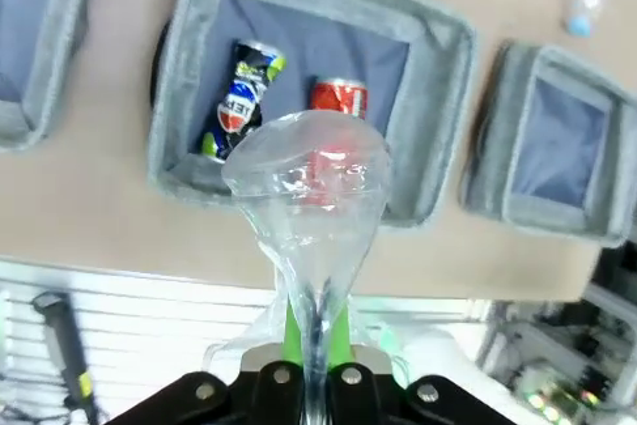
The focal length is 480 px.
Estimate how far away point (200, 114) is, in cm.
43.6
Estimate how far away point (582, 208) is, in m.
0.642
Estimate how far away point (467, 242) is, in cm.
59.3
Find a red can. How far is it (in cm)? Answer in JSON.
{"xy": [343, 96], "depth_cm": 42.6}
